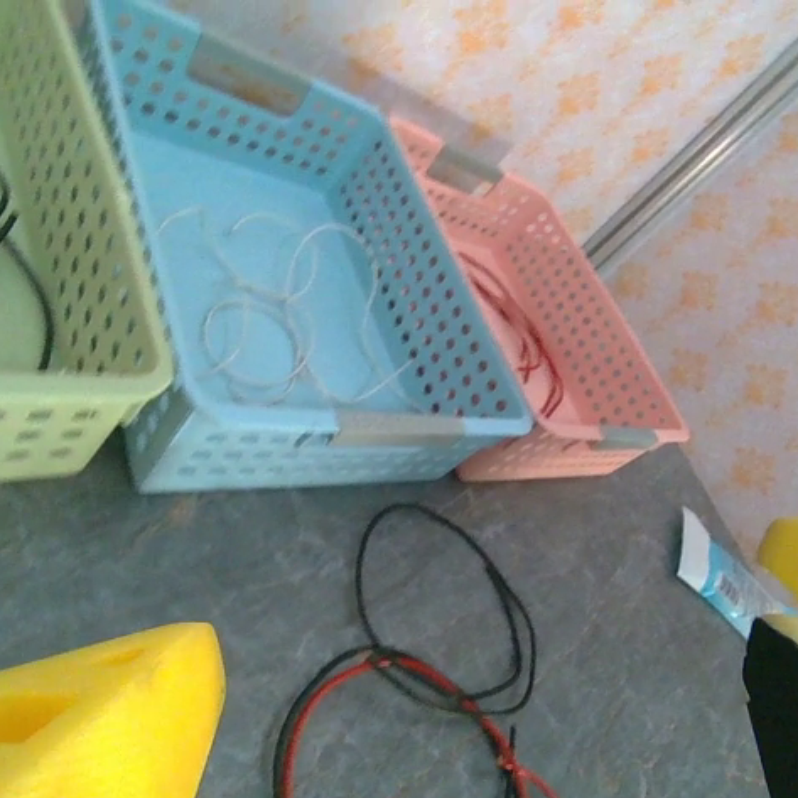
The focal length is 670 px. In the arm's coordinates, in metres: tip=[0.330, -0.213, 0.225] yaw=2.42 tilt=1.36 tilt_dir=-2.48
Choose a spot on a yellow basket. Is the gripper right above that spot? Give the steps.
Yellow basket: pixel (19, 100)
Going straight down, the gripper lands: below the picture
Offset right in the picture ≈ -0.173 m
Offset up in the picture ≈ 0.315 m
Picture right, in the arm's axes = (cos(yaw), sin(yaw)) = (cos(2.42), sin(2.42)) = (-0.751, 0.661)
Picture up, in the arm's axes = (-sin(yaw), cos(yaw)) = (-0.661, -0.751)
Move = offset right × picture right + offset up × picture up = -0.173 × (-0.751, 0.661) + 0.315 × (-0.661, -0.751) = (-0.078, -0.351) m
Goal = tip + move = (0.330, -0.213) + (-0.078, -0.351) = (0.252, -0.564) m
Length of the move = √((-0.078)² + (-0.351)²) = 0.360 m
Lined up (within 0.02 m)? 0.360 ≥ 0.02, so no
